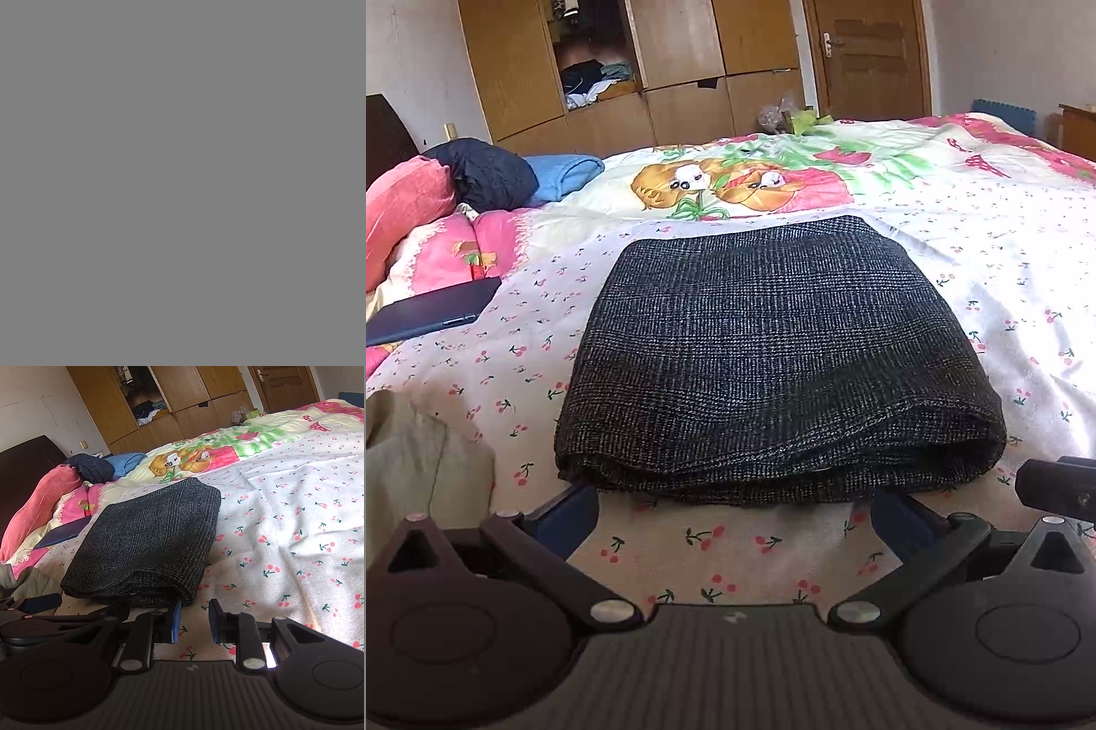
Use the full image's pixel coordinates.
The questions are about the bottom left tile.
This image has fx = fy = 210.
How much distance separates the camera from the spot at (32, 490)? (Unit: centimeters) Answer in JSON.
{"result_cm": 93}
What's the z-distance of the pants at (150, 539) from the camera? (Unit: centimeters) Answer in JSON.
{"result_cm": 28}
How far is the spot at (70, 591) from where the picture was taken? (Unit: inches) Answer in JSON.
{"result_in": 10}
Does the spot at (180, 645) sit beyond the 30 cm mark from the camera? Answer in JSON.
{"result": false}
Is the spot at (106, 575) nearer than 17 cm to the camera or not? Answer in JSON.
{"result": false}
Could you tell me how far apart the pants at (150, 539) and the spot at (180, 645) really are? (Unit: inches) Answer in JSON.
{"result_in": 6}
